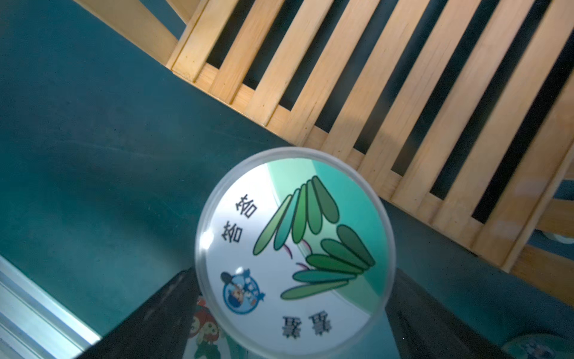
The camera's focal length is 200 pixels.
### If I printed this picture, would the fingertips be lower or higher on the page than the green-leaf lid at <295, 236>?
Lower.

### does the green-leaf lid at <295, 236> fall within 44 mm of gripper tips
Yes.

